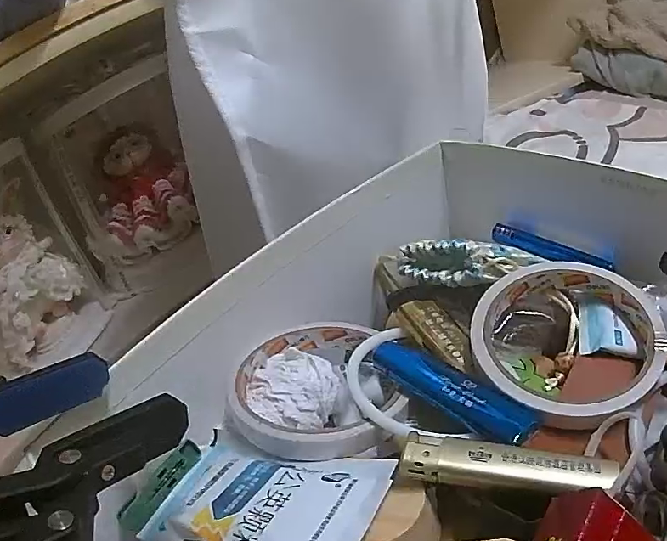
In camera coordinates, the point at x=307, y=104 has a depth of 31 cm.
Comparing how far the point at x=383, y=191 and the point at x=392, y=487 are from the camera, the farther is the point at x=383, y=191.
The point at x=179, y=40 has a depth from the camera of 27 cm.
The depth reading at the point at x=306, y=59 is 30 cm.
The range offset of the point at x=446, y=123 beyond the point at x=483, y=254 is 15 cm.
